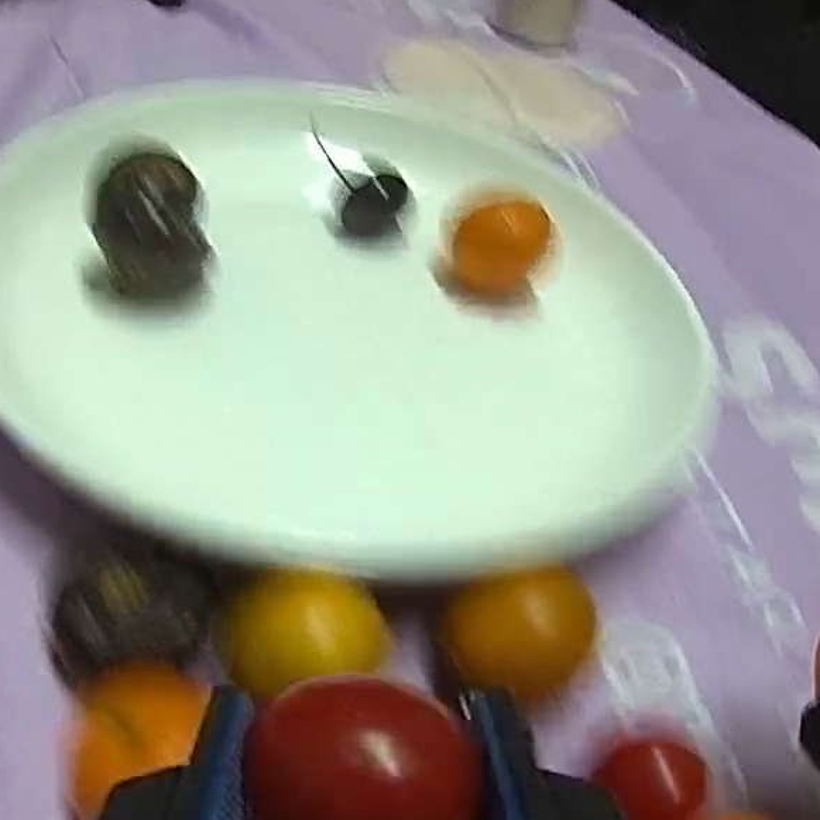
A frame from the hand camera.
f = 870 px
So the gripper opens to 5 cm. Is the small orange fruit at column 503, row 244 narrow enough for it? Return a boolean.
true
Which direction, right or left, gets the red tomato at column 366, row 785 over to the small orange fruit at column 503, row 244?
right
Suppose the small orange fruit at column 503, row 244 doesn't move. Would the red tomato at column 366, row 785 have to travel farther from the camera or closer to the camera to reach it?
farther
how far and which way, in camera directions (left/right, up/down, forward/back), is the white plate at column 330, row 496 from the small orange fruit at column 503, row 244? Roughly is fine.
left: 6 cm, down: 9 cm, back: 6 cm
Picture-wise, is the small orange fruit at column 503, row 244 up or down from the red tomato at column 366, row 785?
up
